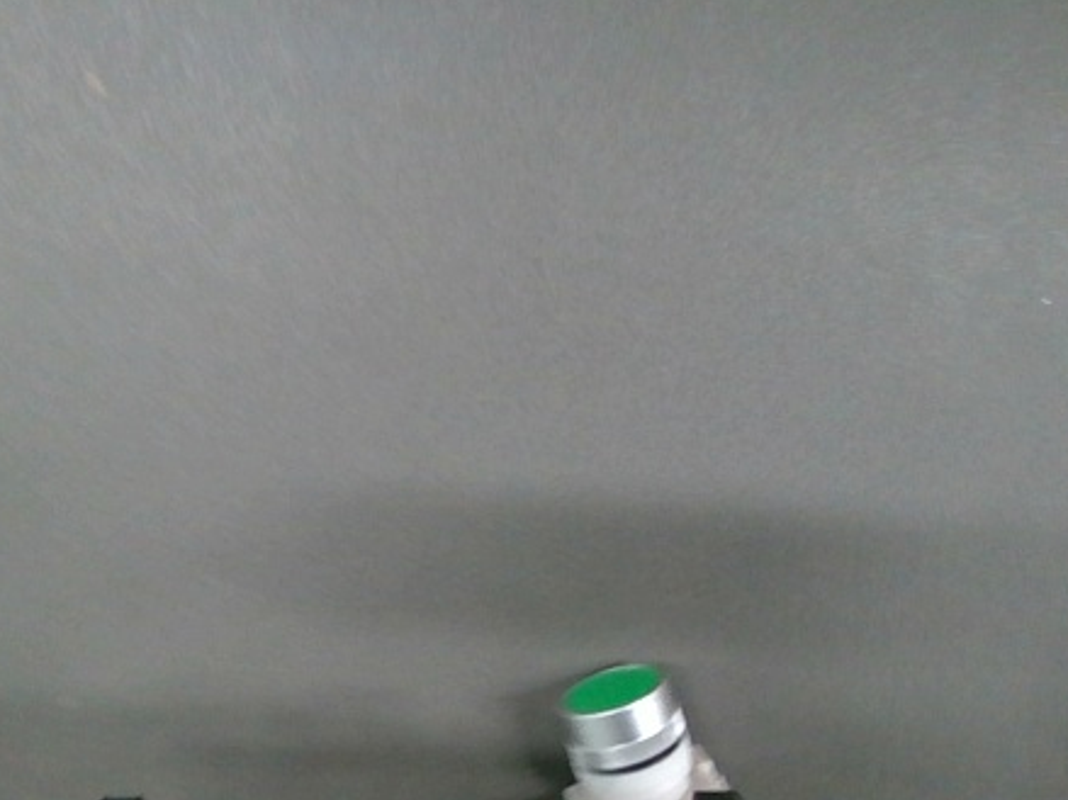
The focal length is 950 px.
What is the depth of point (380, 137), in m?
0.214
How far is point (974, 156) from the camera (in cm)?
22.5
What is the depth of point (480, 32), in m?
0.211
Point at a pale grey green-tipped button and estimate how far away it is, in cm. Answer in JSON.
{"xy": [619, 711], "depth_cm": 21.8}
